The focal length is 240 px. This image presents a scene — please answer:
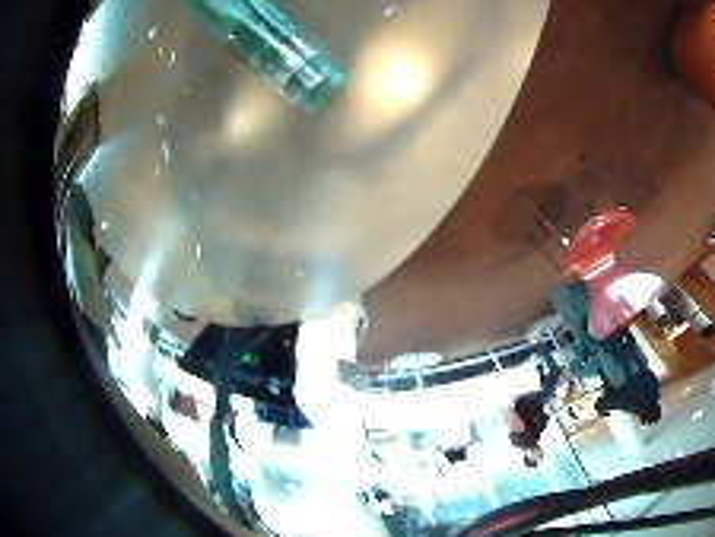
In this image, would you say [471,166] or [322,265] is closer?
[471,166]

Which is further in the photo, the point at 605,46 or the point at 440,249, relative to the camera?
the point at 440,249

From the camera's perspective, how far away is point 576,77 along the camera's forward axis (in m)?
0.46

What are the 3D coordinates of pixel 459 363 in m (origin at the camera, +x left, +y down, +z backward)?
(-1.230, 1.378, -3.177)

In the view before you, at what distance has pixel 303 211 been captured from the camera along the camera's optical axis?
23.5cm

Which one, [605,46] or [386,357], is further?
[386,357]

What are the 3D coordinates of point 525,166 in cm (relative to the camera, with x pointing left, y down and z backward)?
(-78.0, -46.1, -87.1)

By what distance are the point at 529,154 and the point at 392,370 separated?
3358 mm

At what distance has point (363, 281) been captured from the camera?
31.1 cm

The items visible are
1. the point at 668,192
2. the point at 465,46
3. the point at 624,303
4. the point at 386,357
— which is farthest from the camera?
the point at 386,357

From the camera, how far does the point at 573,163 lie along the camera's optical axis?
2.619 ft

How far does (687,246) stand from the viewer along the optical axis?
1473 mm

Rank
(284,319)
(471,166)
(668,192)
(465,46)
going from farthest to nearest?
(668,192)
(284,319)
(471,166)
(465,46)

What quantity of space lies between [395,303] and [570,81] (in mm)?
1800

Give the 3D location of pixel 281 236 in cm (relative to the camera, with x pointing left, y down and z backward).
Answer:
(7.9, -2.8, -26.4)

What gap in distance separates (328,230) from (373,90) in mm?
139

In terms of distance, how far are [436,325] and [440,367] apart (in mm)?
1380

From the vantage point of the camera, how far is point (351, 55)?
0.12 metres

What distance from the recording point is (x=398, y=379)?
343.4 centimetres

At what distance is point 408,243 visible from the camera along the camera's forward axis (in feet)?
0.84

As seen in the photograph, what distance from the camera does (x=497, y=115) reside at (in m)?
0.14

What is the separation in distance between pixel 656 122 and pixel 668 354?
6.56m

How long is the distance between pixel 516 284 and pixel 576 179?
3.481 feet
